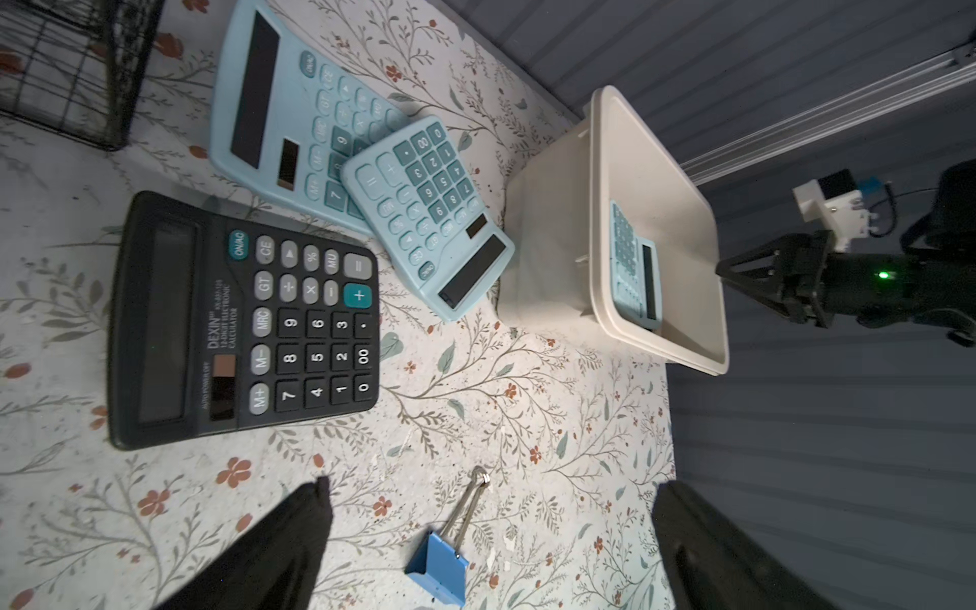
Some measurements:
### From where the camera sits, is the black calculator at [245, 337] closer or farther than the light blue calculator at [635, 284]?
closer

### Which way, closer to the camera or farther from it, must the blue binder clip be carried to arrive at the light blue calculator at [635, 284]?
farther

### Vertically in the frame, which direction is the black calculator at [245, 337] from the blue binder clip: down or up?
up

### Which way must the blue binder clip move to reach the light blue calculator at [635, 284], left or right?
right

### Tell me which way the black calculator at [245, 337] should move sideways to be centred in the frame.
right

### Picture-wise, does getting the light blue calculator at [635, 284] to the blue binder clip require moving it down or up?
down

